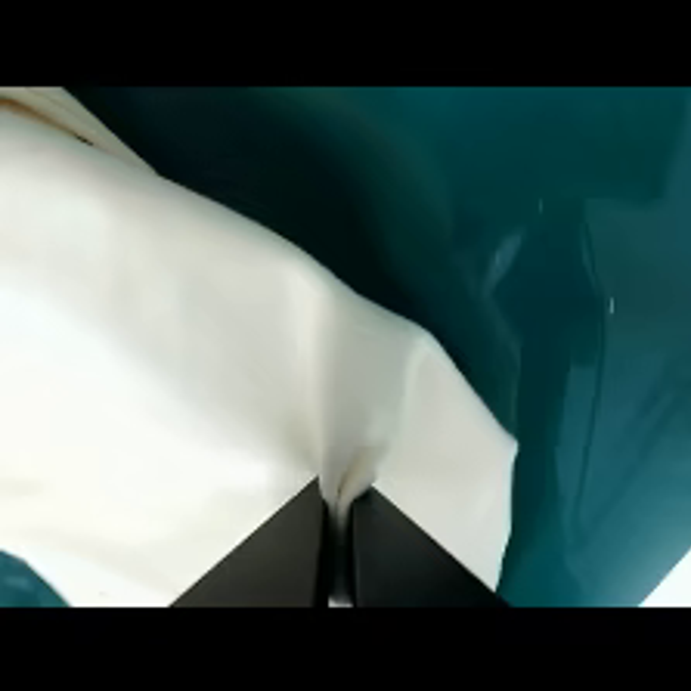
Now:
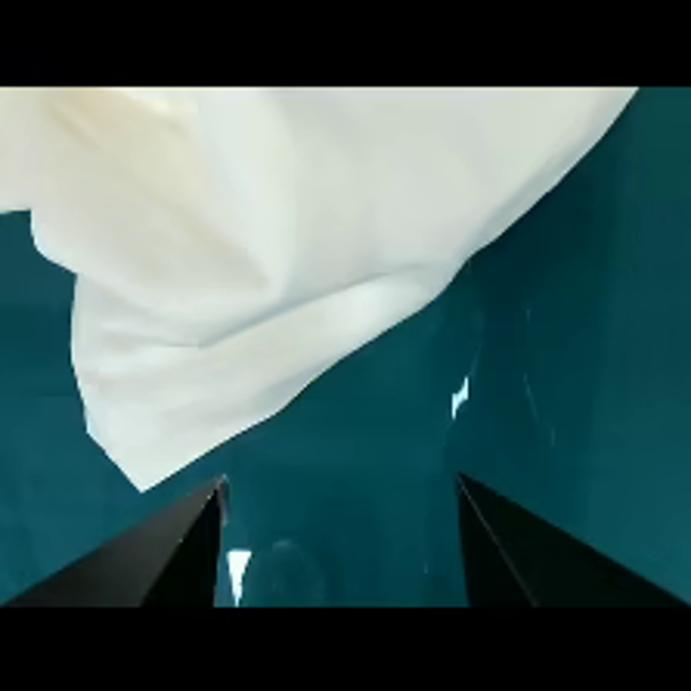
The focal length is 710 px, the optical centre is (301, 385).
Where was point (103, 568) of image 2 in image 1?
on the gripper
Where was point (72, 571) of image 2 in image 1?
on the gripper
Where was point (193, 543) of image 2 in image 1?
on the gripper
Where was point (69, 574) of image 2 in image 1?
on the gripper
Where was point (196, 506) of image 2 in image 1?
on the gripper
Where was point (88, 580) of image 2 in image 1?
on the gripper
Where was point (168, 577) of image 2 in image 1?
on the gripper
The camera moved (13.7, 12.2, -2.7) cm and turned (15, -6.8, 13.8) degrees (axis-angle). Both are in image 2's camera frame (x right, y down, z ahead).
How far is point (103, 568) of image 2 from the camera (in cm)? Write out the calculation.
Match in image 1: it moves with the camera, so can't triangulate
Estimated depth ≈ 11.9 cm
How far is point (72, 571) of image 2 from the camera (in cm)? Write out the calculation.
Match in image 1: it moves with the camera, so can't triangulate
Estimated depth ≈ 11.8 cm
